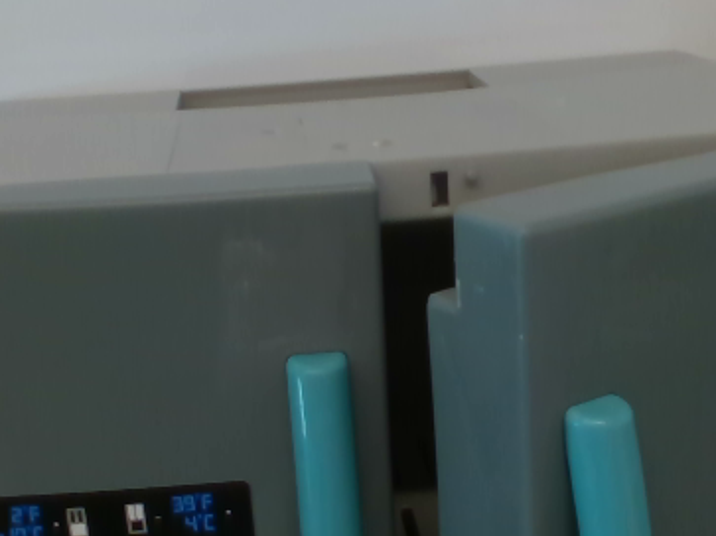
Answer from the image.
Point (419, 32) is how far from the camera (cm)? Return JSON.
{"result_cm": 58.2}
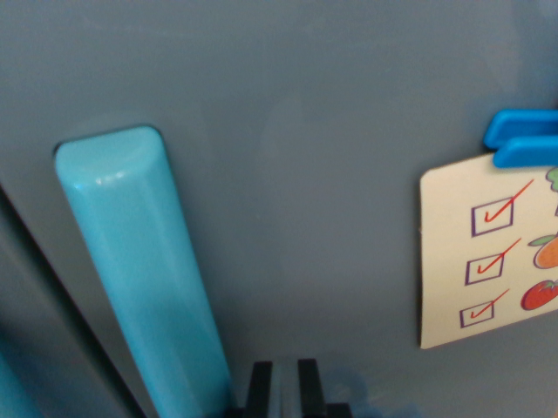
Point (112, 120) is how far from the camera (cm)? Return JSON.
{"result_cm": 11.7}
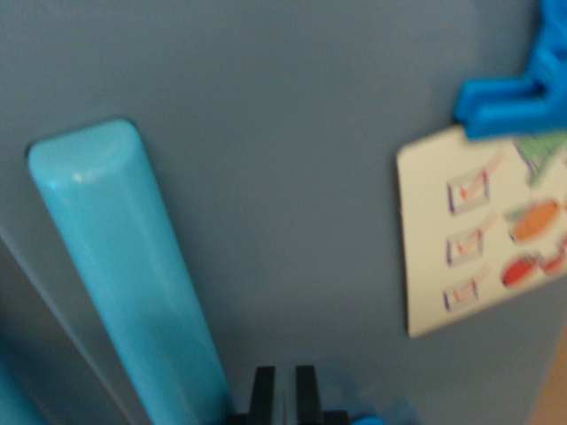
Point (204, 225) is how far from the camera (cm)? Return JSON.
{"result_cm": 13.8}
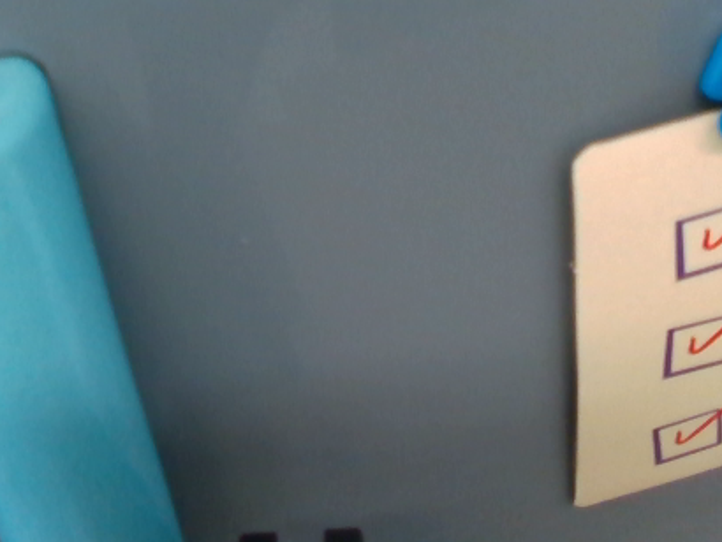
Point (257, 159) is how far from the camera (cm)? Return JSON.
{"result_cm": 12.4}
